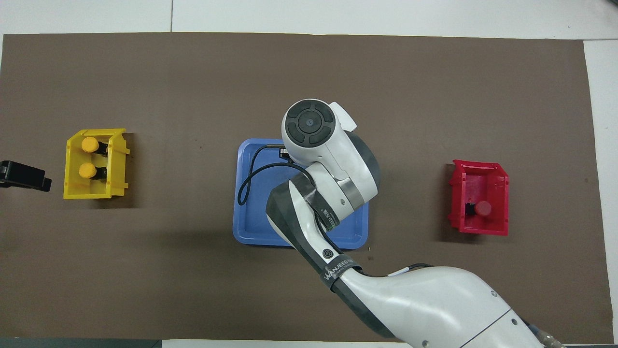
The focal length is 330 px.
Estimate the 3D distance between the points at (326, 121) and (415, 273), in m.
0.219
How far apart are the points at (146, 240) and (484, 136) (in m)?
0.915
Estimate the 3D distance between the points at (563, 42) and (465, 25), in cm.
26.2
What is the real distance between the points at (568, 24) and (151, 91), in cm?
114.8
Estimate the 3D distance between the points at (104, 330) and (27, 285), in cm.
22.6
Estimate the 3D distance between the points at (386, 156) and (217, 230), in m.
0.478
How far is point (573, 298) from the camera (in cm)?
81.7
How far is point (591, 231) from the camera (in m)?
0.841
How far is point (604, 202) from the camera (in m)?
0.848
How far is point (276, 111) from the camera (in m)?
0.880
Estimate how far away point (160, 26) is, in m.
0.904
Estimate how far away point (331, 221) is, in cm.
47.6
